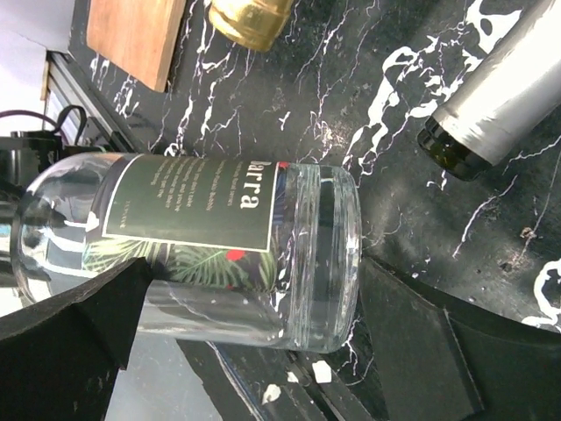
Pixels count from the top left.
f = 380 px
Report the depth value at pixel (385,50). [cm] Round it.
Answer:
roughly 25 centimetres
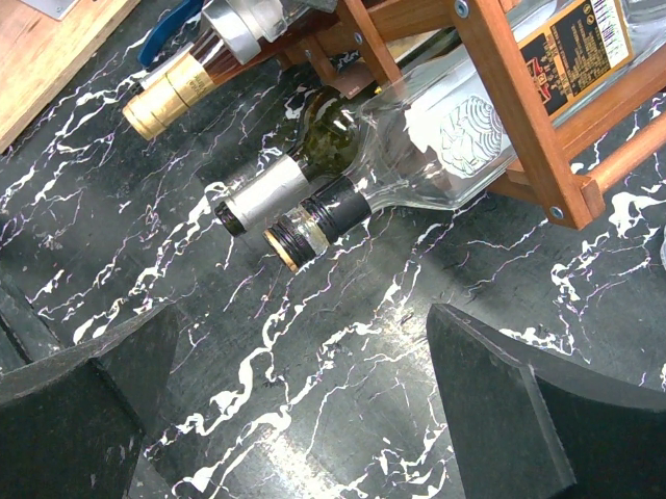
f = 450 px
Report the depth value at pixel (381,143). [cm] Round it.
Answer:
roughly 24 centimetres
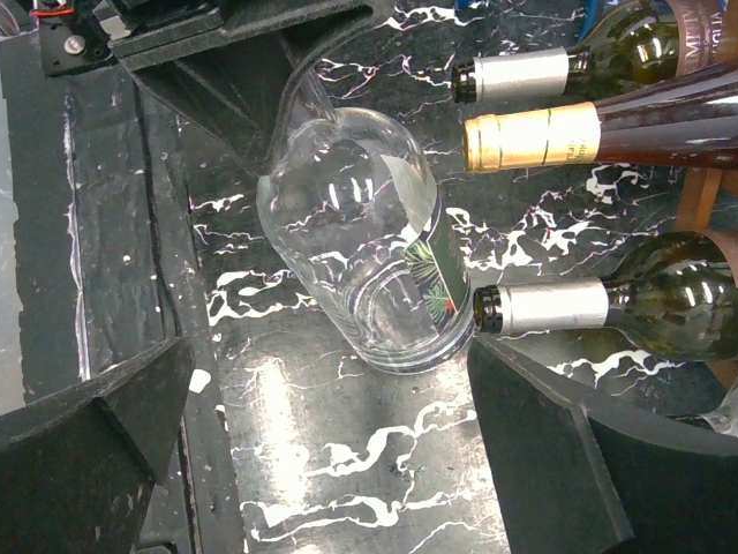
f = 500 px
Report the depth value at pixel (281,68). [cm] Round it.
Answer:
roughly 17 centimetres
